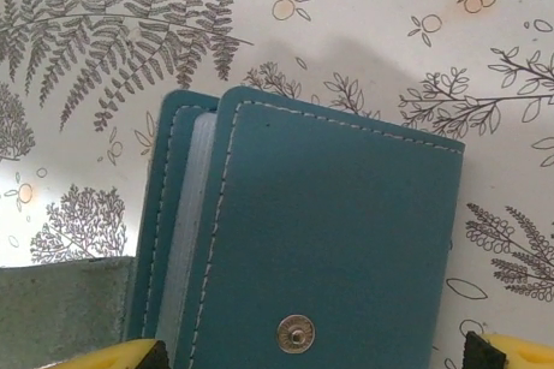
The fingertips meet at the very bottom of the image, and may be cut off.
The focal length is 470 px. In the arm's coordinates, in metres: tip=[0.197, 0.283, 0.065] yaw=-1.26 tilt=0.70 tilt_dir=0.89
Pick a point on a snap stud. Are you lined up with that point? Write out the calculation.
Snap stud: at (297, 334)
Going straight down, the gripper lands at: (354, 338)
Gap right in the picture ≈ -0.010 m
Gap up in the picture ≈ 0.002 m
Picture right, in the arm's axes = (cos(yaw), sin(yaw)) = (cos(-1.26), sin(-1.26)) = (0.306, -0.952)
Picture up, in the arm's axes = (-sin(yaw), cos(yaw)) = (0.952, 0.306)
Move = gap right × picture right + gap up × picture up = -0.010 × (0.306, -0.952) + 0.002 × (0.952, 0.306) = (-0.001, 0.010) m
Goal = tip + move = (0.197, 0.283) + (-0.001, 0.010) = (0.196, 0.293) m
Distance to move = √((-0.001)² + 0.010²) = 0.010 m
Lined up (within 0.02 m)? 0.010 < 0.02, so yes
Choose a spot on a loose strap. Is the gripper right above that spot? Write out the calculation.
Loose strap: at (31, 313)
Going straight down, the gripper lands at: (354, 338)
Gap right in the picture ≈ -0.037 m
Gap up in the picture ≈ 0.011 m
Picture right, in the arm's axes = (cos(yaw), sin(yaw)) = (cos(-1.26), sin(-1.26)) = (0.306, -0.952)
Picture up, in the arm's axes = (-sin(yaw), cos(yaw)) = (0.952, 0.306)
Move = gap right × picture right + gap up × picture up = -0.037 × (0.306, -0.952) + 0.011 × (0.952, 0.306) = (-0.001, 0.039) m
Goal = tip + move = (0.197, 0.283) + (-0.001, 0.039) = (0.196, 0.322) m
Distance to move = √((-0.001)² + 0.039²) = 0.039 m
Lined up (within 0.02 m)? 0.039 ≥ 0.02, so no
